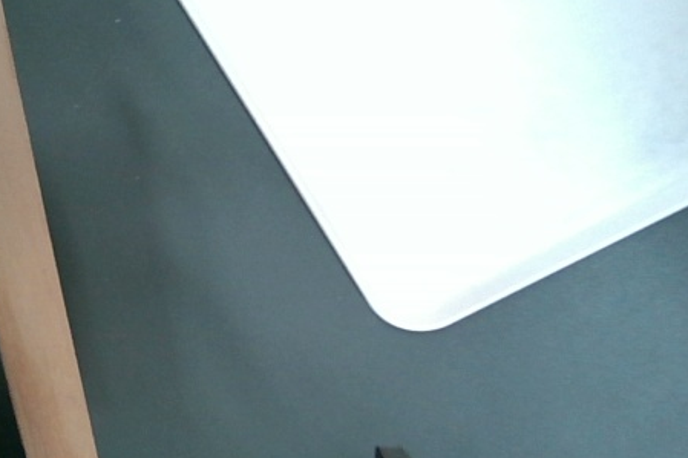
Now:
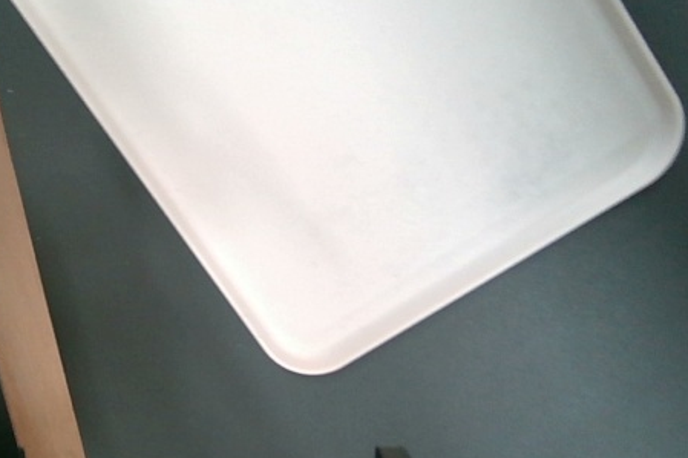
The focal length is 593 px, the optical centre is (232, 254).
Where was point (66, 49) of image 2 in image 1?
out of view
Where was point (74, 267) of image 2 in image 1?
[175, 208]
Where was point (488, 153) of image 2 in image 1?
[629, 107]
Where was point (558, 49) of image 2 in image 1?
out of view
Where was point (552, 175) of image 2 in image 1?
out of view
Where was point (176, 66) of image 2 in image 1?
[303, 0]
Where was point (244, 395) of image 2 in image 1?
[341, 348]
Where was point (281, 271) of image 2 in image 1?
[393, 222]
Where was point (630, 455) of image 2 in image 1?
out of view
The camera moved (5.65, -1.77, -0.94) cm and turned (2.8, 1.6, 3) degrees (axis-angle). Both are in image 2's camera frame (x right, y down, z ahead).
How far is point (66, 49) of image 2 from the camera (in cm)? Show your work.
In image 1: out of view, so can't triangulate
Depth ≈ 35.7 cm
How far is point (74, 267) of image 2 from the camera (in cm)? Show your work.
In image 1: (175, 208)
Lens distortion: small
Corrected for the turn = (175, 208) rotated by (-2.8, -1.6, -3) degrees = (157, 240)
Shift in x = 157 - 74 = 83 px
Pixels from centre = 157 - 232 = -75 px
Depth = (focal length · move right - pixels from centre · move ahead) / shift = (593 · 5.65 - (-75) · (-0.94)) / 83 = (3350.45 - 70.5) / 83 = 3279.95 / 83 = 39.5 cm
